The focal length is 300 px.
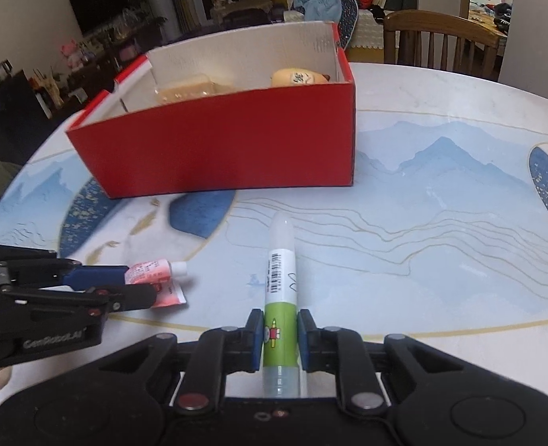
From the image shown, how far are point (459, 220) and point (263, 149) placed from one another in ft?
0.618

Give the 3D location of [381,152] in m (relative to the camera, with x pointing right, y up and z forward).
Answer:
(0.117, 0.078, 0.302)

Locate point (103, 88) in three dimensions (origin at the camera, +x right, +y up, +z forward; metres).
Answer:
(-1.791, 1.449, 2.509)

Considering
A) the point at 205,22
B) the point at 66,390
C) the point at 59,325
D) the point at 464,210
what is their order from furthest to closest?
the point at 205,22, the point at 464,210, the point at 59,325, the point at 66,390

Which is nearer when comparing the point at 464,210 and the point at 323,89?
the point at 323,89

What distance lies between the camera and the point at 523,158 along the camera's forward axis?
0.273 metres

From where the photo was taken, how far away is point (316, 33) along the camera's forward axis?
332 millimetres

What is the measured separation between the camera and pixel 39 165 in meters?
0.455

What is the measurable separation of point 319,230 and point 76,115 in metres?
0.676

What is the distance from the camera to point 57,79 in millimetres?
2011

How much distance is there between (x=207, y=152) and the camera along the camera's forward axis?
0.840 feet

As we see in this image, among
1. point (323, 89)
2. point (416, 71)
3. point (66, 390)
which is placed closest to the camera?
point (66, 390)

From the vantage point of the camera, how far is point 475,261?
205mm

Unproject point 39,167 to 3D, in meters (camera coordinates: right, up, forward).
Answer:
(-0.466, 0.121, 0.447)

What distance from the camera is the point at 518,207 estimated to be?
230mm

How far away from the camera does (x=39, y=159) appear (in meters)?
0.474

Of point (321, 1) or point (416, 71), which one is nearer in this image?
point (416, 71)

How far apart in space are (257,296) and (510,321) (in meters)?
0.205

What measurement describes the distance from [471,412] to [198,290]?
215 millimetres

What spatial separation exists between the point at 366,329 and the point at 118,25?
4.263 metres

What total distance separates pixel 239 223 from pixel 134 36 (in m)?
4.009

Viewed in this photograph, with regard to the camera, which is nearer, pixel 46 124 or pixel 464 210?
pixel 464 210

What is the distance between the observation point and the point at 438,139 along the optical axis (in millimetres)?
307
